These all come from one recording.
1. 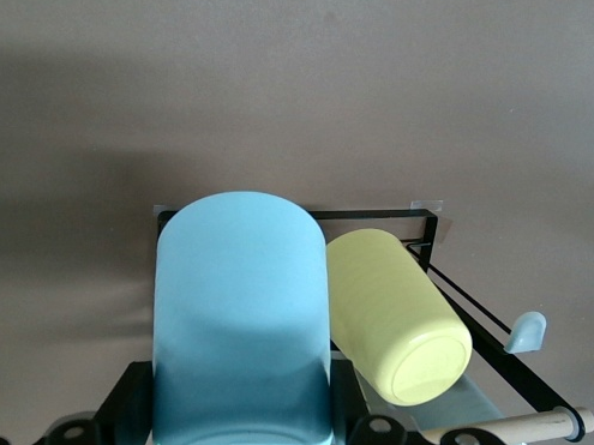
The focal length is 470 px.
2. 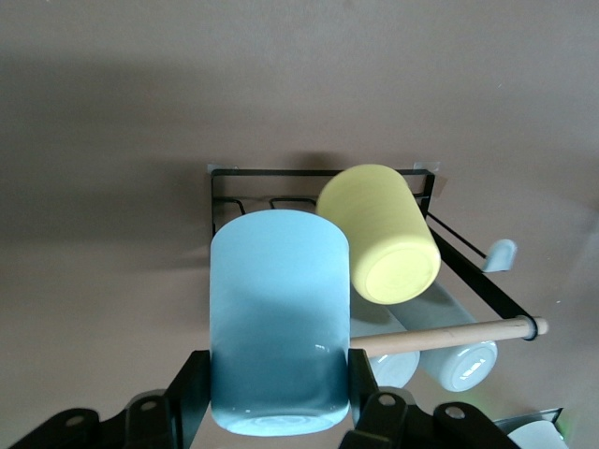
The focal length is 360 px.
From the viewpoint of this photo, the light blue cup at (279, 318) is 144 millimeters away.
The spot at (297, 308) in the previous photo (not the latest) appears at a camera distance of 149 millimeters.
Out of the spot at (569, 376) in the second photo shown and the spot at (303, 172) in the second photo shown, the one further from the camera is the spot at (569, 376) in the second photo shown.
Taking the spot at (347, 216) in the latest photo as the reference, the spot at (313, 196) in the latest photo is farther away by 117 millimeters.
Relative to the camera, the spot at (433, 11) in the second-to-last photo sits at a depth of 343 millimeters.
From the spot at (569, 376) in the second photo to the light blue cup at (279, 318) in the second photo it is 776 millimeters.
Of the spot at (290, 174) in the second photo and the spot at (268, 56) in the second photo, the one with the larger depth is the spot at (290, 174) in the second photo.
